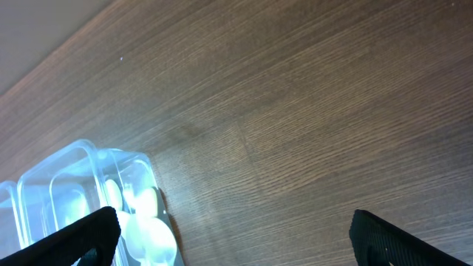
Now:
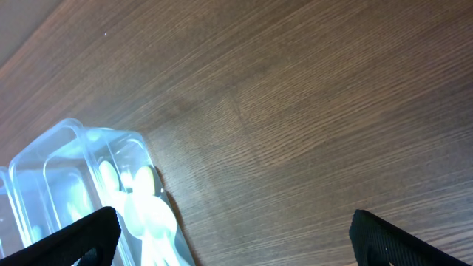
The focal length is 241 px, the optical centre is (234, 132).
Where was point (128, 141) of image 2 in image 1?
[134, 162]
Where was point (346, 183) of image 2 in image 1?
[347, 217]
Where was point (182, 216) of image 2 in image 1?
[183, 240]
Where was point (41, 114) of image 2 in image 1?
[50, 130]
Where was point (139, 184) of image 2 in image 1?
[142, 204]
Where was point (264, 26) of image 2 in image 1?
[272, 63]
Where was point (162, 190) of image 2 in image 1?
[164, 212]
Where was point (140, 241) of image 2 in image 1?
[139, 263]
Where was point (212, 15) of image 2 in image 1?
[224, 49]
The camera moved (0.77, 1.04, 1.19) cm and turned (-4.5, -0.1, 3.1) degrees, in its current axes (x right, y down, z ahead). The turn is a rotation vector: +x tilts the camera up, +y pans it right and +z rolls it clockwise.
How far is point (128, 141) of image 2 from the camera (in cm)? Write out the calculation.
Match in image 1: (134, 162)
Lens distortion: small
Corrected for the turn = (134, 162) rotated by (4.5, 0.1, -3.1) degrees = (136, 148)
Parallax in x = 136 − 128 = 8 px, too small to triangulate
Depth by eye ≈ 33.8 cm
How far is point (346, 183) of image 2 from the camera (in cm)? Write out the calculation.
Match in image 1: (347, 217)
Lens distortion: small
Corrected for the turn = (347, 217) rotated by (4.5, 0.1, -3.1) degrees = (349, 190)
Parallax in y = 190 − 183 = 7 px, too small to triangulate
Depth by eye ≈ 23.9 cm
